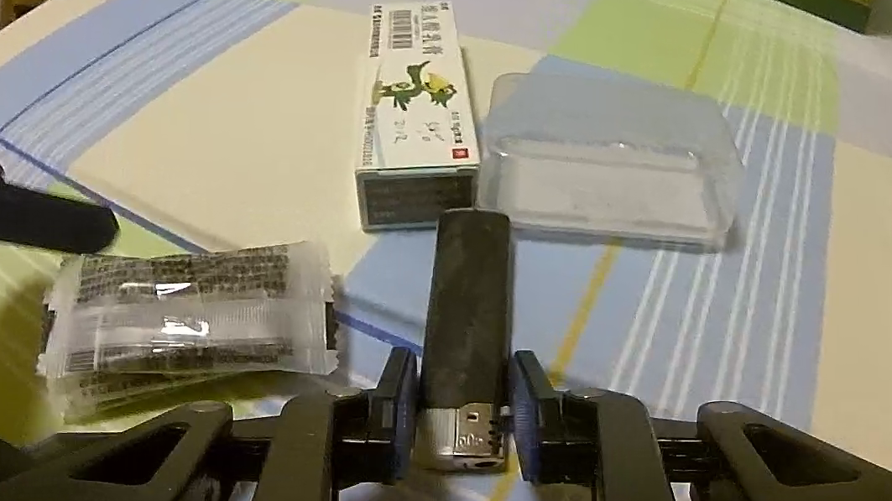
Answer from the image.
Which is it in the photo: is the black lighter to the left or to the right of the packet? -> Right
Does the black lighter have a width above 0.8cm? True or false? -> True
